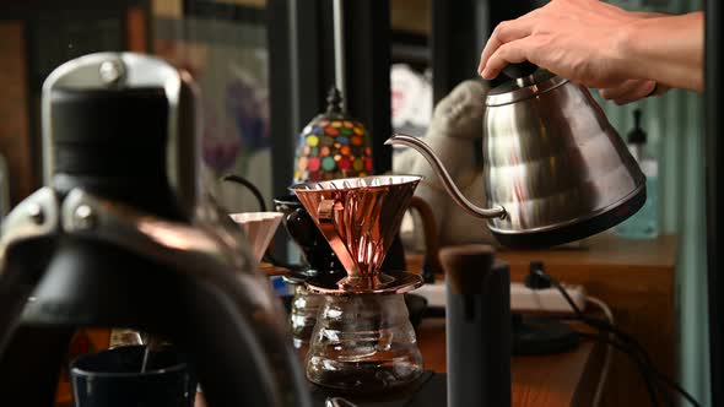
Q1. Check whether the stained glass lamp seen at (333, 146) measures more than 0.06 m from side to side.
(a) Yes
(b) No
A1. a

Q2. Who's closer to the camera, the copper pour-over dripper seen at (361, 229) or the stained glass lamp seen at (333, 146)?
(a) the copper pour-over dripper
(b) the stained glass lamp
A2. a

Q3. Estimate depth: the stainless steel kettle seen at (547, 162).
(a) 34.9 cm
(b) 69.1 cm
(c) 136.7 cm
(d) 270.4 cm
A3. c

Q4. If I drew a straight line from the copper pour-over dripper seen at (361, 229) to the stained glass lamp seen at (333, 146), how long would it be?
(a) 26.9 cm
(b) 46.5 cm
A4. b

